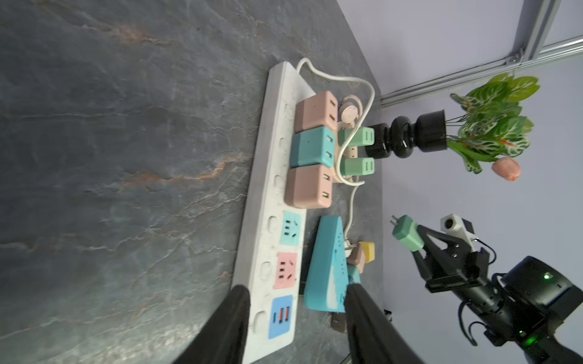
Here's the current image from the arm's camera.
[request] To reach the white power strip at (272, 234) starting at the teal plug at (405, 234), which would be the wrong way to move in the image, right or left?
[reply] right
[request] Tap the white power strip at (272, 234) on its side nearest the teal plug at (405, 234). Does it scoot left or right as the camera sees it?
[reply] left
